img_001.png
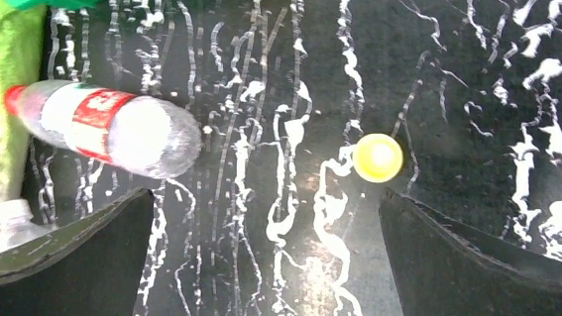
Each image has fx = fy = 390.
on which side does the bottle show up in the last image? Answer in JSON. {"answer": "left"}
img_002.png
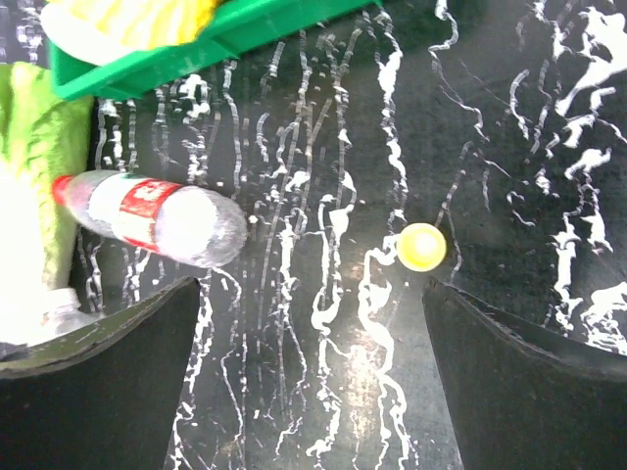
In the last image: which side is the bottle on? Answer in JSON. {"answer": "left"}
